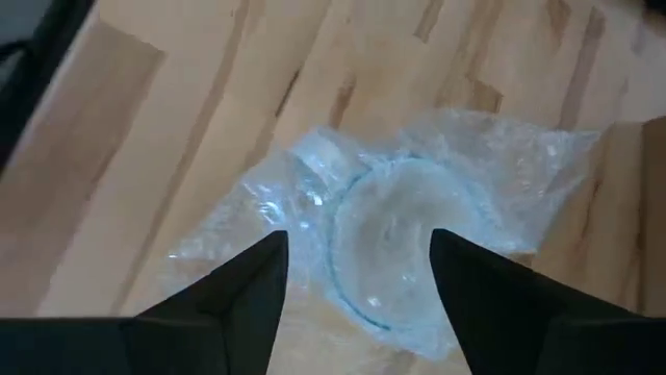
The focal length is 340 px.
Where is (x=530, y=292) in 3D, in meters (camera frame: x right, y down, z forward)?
(0.039, 0.020, 0.067)

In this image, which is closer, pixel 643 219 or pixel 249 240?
pixel 249 240

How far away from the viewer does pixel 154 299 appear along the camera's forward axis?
0.226 metres

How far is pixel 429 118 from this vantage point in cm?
29.3

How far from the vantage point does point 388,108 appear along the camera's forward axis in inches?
11.10

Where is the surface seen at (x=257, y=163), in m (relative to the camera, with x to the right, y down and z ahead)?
(-0.055, -0.019, 0.249)

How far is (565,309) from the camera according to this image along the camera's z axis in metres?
0.060

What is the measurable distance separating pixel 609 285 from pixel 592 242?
0.168 feet

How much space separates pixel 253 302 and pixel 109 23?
24.3 cm

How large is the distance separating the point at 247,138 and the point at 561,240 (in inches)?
12.37

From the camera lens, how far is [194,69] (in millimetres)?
239

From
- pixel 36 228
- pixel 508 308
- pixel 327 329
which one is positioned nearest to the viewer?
pixel 508 308

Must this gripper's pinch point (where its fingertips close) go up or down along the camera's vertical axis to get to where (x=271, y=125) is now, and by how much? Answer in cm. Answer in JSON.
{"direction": "up", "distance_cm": 6.6}

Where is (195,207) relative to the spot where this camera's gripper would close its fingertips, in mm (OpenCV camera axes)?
(-106, -5, 127)

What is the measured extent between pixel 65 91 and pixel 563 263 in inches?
17.30

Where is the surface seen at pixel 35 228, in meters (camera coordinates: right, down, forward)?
(-0.184, 0.025, 0.208)

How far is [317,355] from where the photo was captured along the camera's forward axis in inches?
10.13

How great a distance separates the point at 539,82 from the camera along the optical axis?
0.331 metres

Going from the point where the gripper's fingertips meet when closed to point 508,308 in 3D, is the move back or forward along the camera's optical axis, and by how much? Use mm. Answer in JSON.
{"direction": "back", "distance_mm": 41}

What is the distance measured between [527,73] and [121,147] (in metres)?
0.356

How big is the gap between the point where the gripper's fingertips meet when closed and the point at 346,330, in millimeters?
181

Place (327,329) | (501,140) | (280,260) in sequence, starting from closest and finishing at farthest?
1. (280,260)
2. (327,329)
3. (501,140)

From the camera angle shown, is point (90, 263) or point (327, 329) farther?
point (327, 329)

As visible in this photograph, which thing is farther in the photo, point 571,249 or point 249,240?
point 571,249

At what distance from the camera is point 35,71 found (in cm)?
21.1

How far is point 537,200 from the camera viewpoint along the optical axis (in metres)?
0.324

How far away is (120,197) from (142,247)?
3.6 cm
